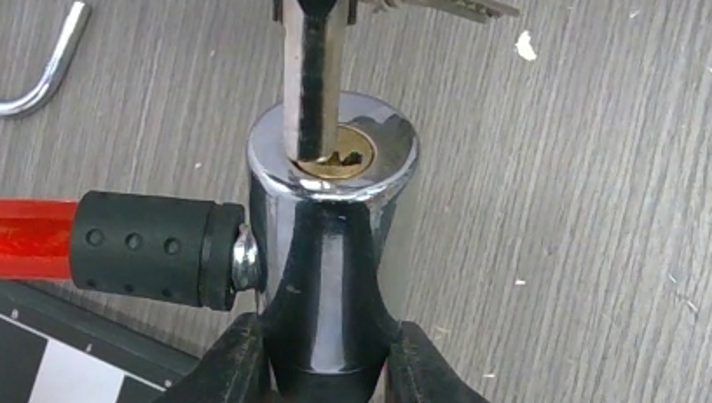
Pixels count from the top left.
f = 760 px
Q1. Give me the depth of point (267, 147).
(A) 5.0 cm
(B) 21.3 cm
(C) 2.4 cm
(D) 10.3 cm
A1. (D) 10.3 cm

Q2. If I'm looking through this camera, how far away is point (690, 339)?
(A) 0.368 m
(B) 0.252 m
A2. (B) 0.252 m

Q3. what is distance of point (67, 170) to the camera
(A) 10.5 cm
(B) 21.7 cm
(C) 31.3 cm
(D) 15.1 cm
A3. (C) 31.3 cm

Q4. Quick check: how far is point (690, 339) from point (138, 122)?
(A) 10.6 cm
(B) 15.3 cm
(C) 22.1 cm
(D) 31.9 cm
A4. (C) 22.1 cm

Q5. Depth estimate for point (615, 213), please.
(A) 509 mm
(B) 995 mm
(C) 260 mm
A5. (C) 260 mm

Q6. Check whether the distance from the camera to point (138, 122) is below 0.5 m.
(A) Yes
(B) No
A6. (A) Yes

